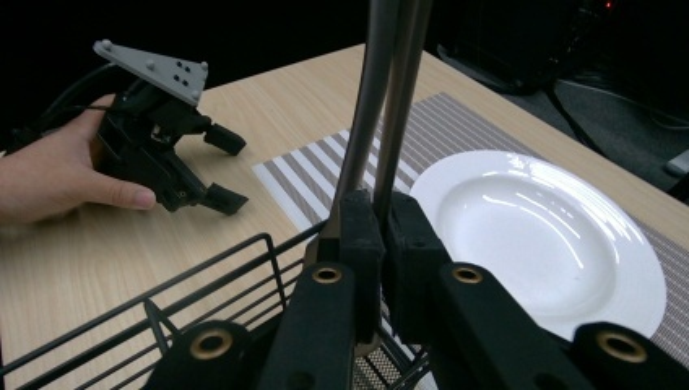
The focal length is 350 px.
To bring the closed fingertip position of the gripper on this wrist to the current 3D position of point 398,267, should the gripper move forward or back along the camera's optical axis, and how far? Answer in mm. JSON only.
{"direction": "back", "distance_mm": 35}

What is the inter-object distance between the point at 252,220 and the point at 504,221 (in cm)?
24.6

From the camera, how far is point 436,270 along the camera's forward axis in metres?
0.074

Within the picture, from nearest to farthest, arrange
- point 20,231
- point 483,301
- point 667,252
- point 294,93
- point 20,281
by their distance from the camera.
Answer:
point 483,301 → point 20,281 → point 20,231 → point 667,252 → point 294,93

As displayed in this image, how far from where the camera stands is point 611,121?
158.4cm

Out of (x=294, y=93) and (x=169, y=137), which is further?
(x=294, y=93)

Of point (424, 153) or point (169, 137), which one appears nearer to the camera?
point (169, 137)

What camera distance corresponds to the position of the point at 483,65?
5.636ft

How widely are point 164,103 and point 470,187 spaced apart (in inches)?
11.27

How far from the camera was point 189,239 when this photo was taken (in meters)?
0.324

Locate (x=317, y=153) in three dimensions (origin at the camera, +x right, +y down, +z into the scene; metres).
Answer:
(-0.030, -0.047, 0.409)

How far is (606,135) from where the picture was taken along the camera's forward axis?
1510 mm

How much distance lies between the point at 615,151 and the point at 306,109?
151.5cm

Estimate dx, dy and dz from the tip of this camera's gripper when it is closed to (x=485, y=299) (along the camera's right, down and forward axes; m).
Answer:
(0.016, 0.012, -0.050)

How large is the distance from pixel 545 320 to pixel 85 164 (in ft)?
1.249

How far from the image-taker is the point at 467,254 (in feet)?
1.046

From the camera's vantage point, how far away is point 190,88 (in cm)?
27.6

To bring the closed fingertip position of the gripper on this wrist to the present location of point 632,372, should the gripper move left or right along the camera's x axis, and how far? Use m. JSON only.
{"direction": "right", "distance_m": 0.032}

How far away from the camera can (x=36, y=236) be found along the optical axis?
316mm

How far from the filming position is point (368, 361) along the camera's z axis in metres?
0.255

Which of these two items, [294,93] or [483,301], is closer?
[483,301]

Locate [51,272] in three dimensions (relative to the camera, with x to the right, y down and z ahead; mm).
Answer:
(-246, 65, 295)

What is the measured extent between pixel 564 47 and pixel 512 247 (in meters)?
1.694

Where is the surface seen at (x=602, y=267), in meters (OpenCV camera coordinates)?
(0.221, 0.062, 0.301)

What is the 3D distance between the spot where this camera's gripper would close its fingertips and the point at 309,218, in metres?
0.237

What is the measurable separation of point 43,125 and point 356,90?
1.160 feet

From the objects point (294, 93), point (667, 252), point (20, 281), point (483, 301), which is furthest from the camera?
point (294, 93)
